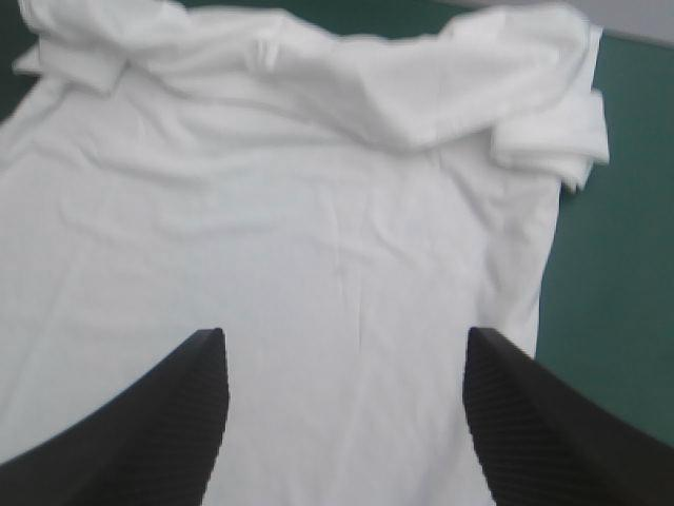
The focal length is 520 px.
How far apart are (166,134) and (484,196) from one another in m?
0.274

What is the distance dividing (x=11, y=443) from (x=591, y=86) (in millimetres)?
492

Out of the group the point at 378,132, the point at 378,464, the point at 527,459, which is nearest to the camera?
the point at 527,459

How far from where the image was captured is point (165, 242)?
41.1 centimetres

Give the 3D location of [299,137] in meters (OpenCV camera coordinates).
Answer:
(-0.031, -0.075, 0.433)

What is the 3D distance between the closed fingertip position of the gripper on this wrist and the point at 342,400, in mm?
241

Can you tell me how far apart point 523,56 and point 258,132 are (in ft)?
0.720

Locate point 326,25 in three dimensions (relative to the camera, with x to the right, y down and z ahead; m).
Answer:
(-0.009, -0.183, 0.475)

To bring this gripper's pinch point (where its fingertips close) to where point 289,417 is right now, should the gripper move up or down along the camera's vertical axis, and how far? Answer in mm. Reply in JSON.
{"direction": "down", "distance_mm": 91}

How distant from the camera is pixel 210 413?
108 millimetres

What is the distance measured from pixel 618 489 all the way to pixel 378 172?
0.355 meters

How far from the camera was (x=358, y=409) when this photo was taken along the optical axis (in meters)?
0.344

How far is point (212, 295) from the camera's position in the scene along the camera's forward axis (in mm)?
387

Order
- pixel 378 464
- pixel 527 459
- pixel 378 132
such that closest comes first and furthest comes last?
pixel 527 459, pixel 378 464, pixel 378 132

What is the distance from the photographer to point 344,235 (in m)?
0.392

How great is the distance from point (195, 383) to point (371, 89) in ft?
1.132

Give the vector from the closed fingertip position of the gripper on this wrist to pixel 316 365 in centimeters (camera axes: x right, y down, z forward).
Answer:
(-1.6, 6.3, 23.8)

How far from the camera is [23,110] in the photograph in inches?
18.90

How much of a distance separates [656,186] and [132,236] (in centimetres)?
38.6

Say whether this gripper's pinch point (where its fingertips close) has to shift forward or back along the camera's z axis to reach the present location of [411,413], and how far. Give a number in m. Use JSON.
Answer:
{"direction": "forward", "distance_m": 0.204}

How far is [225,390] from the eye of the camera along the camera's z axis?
0.121 metres

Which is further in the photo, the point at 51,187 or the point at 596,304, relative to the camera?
the point at 51,187

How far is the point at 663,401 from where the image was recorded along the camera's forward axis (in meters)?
0.318

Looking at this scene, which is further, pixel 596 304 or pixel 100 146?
pixel 100 146

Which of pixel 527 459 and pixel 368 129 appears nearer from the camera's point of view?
pixel 527 459

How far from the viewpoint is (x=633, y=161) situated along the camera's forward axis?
373 mm

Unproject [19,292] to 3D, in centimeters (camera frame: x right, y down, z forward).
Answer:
(-24.7, 5.0, 40.8)
